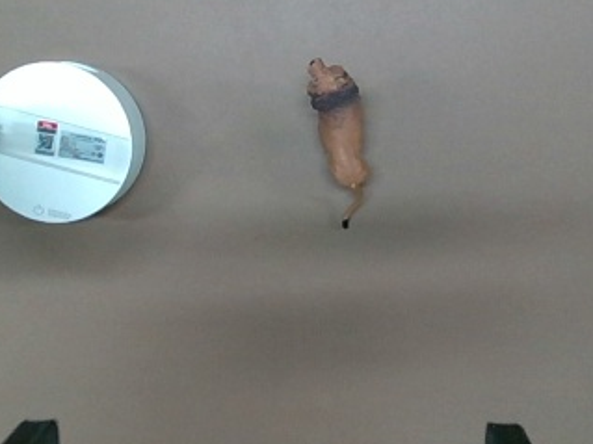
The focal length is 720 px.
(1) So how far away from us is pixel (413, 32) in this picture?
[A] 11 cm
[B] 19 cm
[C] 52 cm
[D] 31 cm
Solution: [C]
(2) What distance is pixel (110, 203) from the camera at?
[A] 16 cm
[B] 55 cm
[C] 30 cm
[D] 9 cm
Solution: [B]
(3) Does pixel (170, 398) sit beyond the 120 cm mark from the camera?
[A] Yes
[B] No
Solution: [B]
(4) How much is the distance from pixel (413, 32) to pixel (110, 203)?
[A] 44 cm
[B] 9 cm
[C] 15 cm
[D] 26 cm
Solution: [D]
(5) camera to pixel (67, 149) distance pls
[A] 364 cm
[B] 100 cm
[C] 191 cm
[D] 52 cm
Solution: [D]
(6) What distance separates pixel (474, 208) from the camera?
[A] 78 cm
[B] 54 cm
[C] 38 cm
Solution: [B]
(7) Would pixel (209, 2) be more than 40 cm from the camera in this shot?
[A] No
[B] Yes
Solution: [B]
